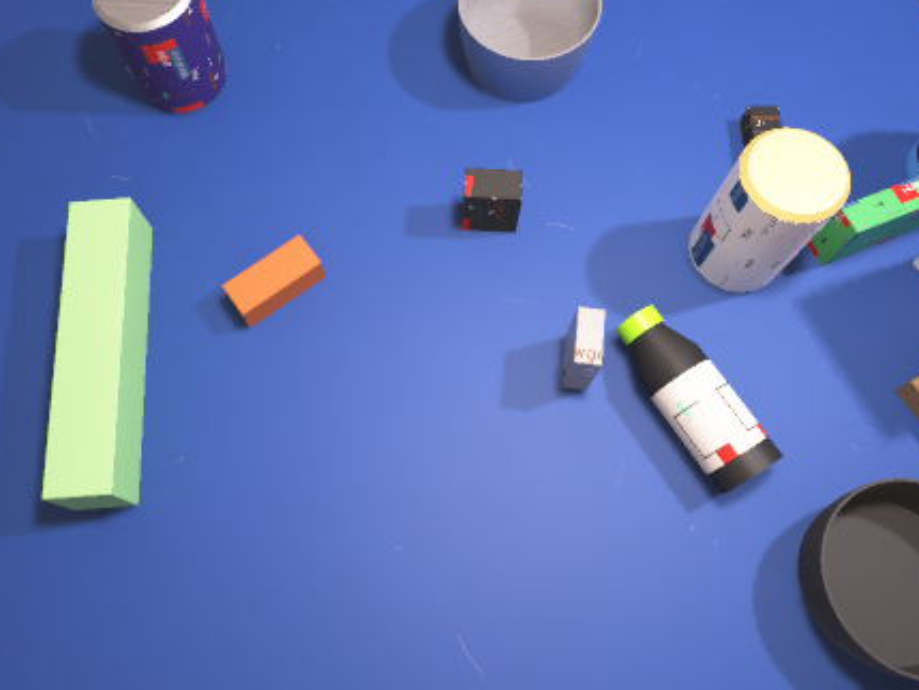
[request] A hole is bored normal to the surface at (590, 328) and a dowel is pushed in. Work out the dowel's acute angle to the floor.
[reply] 89°
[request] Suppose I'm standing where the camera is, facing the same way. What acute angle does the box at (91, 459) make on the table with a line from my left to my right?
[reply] 85°
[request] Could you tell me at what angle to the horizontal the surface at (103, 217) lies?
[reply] 0°
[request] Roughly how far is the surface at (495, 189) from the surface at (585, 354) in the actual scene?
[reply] 13.3 cm
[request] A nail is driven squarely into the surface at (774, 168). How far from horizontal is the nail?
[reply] 90°
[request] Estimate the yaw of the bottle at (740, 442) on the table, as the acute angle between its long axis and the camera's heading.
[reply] 36°
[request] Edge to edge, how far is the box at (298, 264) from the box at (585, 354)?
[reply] 18.0 cm
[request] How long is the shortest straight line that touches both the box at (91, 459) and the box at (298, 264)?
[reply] 6.1 cm
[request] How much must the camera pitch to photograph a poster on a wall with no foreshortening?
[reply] 72°
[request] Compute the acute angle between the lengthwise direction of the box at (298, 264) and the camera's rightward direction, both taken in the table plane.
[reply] 38°
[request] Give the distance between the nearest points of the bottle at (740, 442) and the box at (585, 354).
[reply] 1.5 cm
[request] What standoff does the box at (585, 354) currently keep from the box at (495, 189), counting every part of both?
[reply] 8.8 cm
